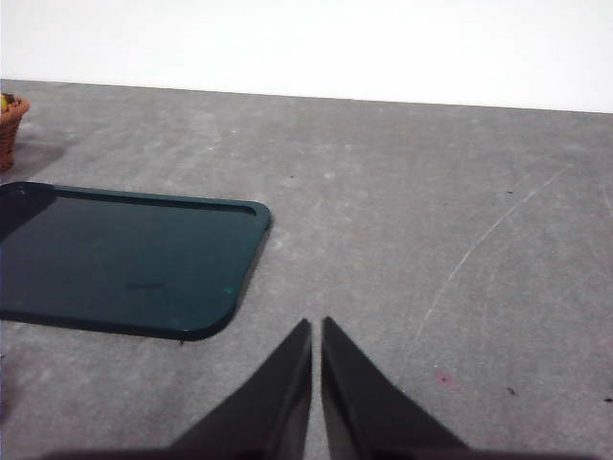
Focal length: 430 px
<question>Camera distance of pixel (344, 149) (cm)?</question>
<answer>It's 52.9cm away.</answer>
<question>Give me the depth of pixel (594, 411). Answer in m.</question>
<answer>Maybe 0.235m.</answer>
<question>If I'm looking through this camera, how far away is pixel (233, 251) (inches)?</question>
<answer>Around 13.4in.</answer>
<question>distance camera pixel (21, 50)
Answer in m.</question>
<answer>It's roughly 0.722m from the lens.</answer>
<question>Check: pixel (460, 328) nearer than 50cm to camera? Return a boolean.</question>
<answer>True</answer>
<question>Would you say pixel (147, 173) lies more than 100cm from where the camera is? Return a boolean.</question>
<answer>False</answer>
